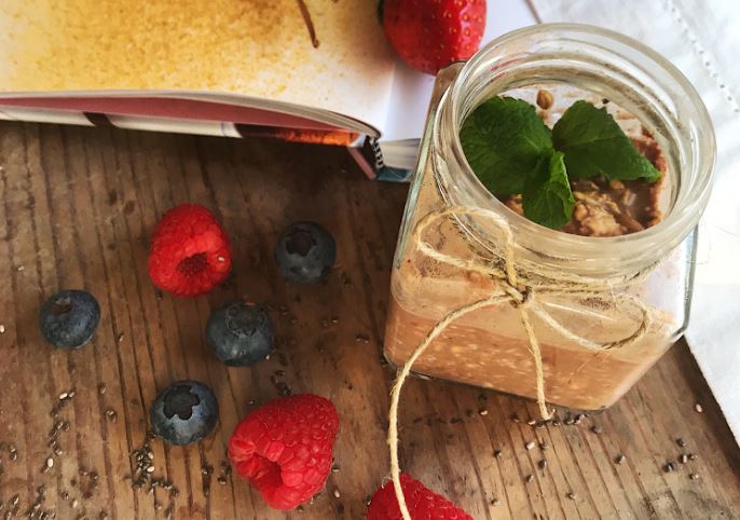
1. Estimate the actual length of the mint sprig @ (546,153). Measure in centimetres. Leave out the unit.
4.0
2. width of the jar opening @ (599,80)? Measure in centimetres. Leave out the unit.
5.7
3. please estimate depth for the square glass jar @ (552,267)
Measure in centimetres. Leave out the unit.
22.2
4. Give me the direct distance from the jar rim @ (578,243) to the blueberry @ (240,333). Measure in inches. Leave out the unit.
3.8
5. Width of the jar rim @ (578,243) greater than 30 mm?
yep
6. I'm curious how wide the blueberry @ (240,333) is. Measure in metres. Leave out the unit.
0.016
